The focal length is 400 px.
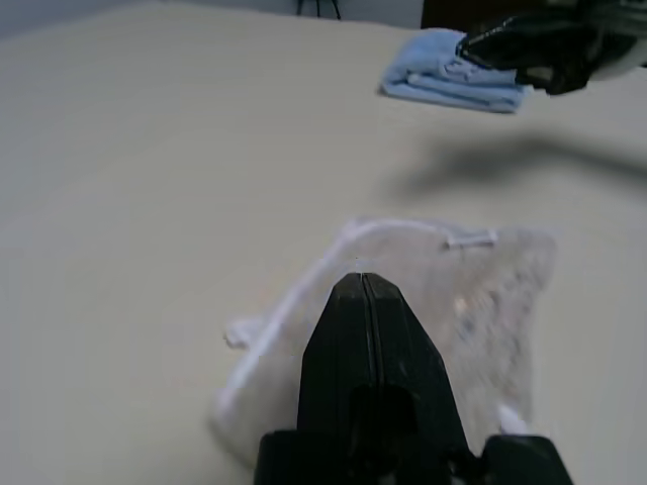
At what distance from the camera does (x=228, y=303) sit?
25.7 cm

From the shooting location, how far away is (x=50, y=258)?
292mm

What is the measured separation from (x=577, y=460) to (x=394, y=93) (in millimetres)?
428

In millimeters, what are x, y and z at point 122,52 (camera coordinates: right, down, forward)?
(-333, -325, 651)

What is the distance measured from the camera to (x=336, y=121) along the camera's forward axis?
0.444 metres

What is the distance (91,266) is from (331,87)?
14.45 inches

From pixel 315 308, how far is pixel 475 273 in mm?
113

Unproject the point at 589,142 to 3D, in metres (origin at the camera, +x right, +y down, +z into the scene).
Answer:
(0.270, -0.107, 0.401)

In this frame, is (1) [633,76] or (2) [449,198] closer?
(2) [449,198]

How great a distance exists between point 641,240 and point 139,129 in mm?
483

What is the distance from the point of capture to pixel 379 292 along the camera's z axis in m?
0.099

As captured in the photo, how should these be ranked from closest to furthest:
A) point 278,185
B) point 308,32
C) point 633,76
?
point 278,185
point 633,76
point 308,32

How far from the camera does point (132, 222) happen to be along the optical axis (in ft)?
1.051

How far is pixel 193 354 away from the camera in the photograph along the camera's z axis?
230mm

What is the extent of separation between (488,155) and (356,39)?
1.310 ft

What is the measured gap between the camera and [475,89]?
45.9 cm

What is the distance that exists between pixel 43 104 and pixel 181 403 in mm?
482

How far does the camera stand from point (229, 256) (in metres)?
0.290

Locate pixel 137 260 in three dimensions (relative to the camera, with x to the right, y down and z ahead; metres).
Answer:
(-0.135, 0.009, 0.288)

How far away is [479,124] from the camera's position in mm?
434

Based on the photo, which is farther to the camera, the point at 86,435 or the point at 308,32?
the point at 308,32

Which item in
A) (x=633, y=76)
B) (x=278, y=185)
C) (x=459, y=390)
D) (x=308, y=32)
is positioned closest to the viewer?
(x=459, y=390)
